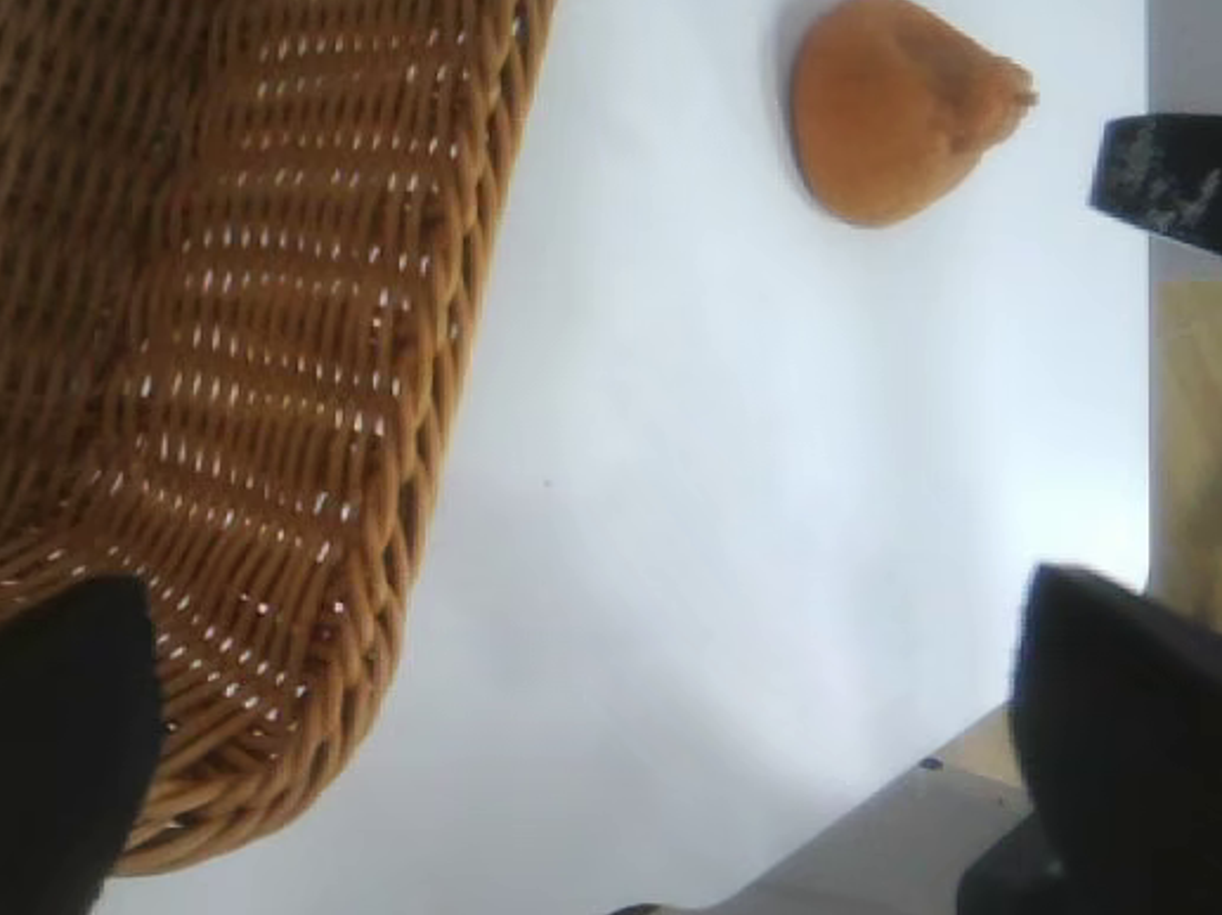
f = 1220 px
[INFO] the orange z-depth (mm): 421
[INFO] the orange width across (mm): 76
